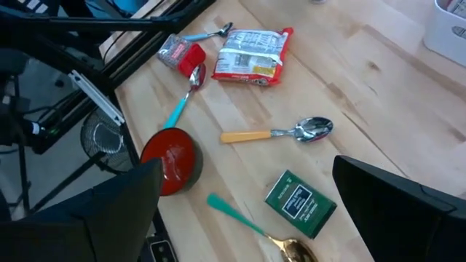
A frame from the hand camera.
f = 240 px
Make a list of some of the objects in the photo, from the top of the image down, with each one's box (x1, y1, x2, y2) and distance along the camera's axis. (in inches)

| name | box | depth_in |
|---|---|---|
| white plastic basket | [424, 0, 466, 66] | 12.0 |
| blue handled spoon | [182, 22, 233, 41] | 19.9 |
| red noodle packet | [212, 28, 293, 86] | 16.4 |
| red lid spice container | [157, 34, 206, 79] | 19.1 |
| teal handled spoon | [163, 63, 206, 129] | 19.1 |
| black mesh fan | [81, 108, 133, 175] | 43.7 |
| yellow handled spoon | [221, 117, 333, 143] | 14.2 |
| red bowl | [141, 128, 203, 196] | 16.5 |
| green tea box | [265, 170, 336, 239] | 12.7 |

